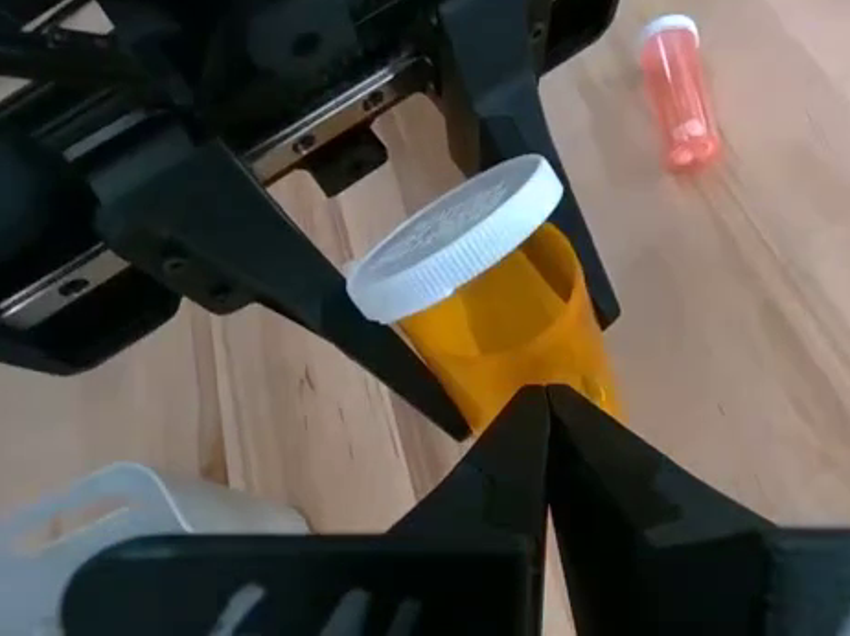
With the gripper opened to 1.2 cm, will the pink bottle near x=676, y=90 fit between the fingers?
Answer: no
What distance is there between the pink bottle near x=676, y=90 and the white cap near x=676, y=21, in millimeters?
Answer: approximately 29 mm
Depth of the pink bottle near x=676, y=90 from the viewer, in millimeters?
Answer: approximately 246 mm
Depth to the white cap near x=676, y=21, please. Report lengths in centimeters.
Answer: approximately 24.5 cm
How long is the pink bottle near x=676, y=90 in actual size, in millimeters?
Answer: approximately 64 mm
